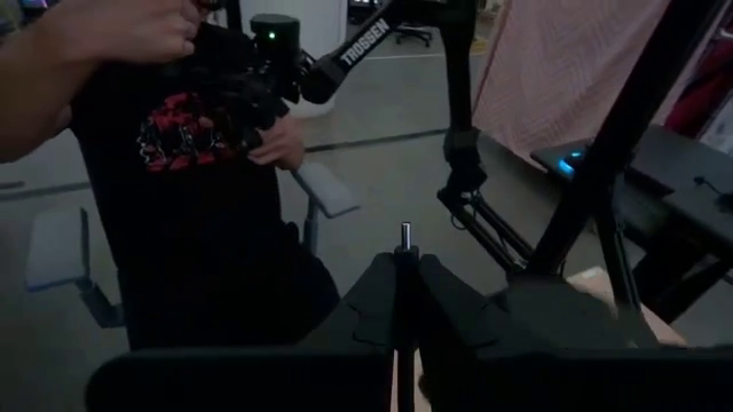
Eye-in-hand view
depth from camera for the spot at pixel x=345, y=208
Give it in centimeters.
~90.6 centimeters
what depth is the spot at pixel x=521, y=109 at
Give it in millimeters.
~2317 millimeters
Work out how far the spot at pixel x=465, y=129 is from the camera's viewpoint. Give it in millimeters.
~691 millimeters
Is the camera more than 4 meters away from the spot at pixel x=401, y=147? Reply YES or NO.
NO
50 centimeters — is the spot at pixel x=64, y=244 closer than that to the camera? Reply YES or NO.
NO
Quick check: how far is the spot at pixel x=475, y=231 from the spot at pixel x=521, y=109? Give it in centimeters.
~187.3 centimeters
